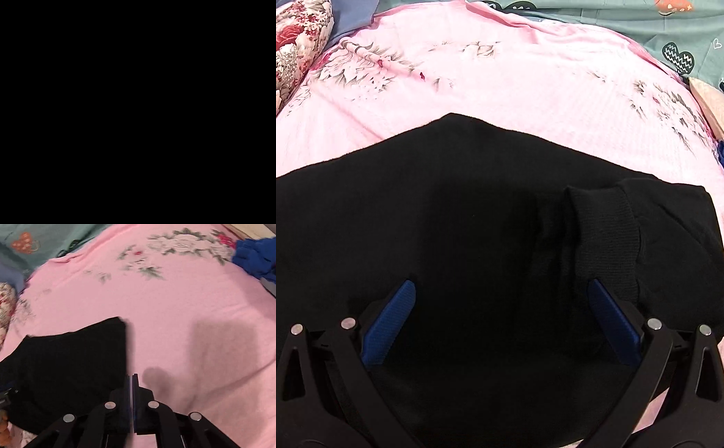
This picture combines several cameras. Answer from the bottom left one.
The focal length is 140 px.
- At what distance from the camera does the spot at pixel 160,399 appear (cm)? Number only.
= 13.6
- What's the distance from my viewpoint to the spot at pixel 118,419 (cm)? Number only.
= 6.8
- Between the spot at pixel 122,397 and the spot at pixel 118,419, how far is it (cm)? Number only.
= 2.0
- Is the gap between the camera and the spot at pixel 226,253 smaller than 10 cm?
= No
